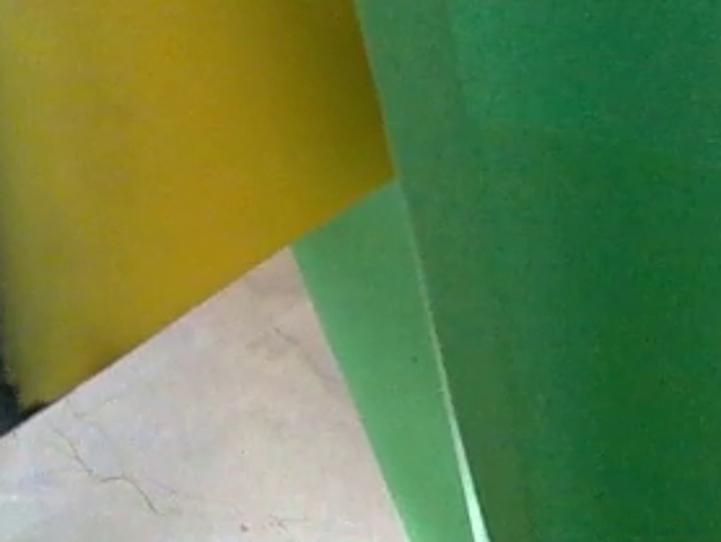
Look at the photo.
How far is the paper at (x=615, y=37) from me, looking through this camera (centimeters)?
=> 9.3 centimeters
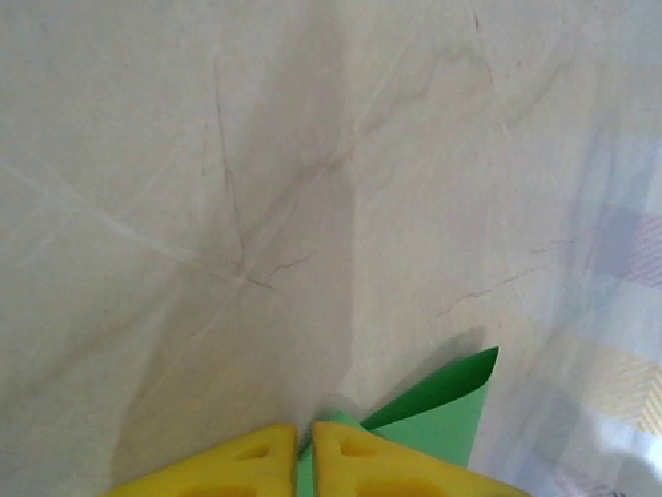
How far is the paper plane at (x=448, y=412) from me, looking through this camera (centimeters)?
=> 13.3 centimeters
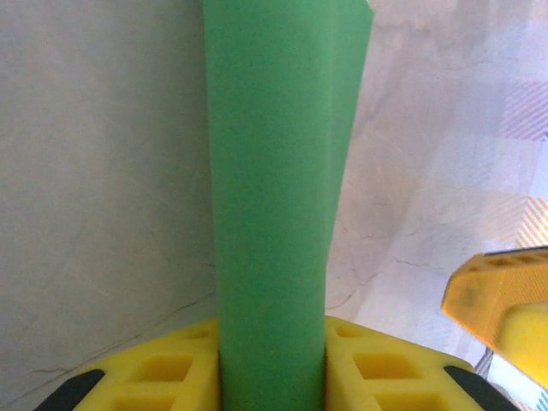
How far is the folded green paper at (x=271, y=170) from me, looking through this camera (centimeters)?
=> 5.9 centimeters
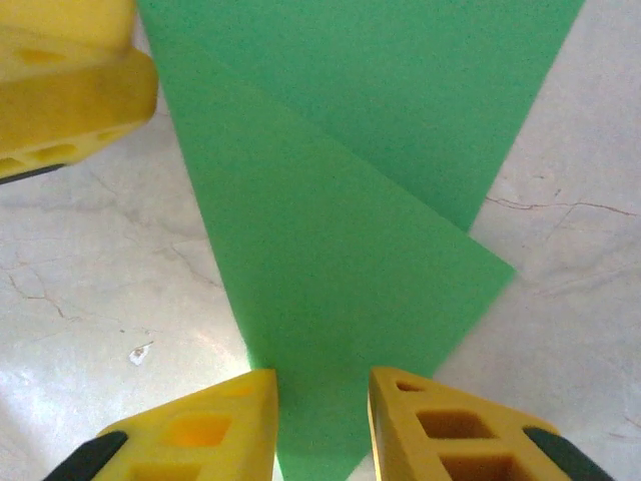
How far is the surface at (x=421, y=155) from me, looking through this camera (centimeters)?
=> 10.5 centimeters
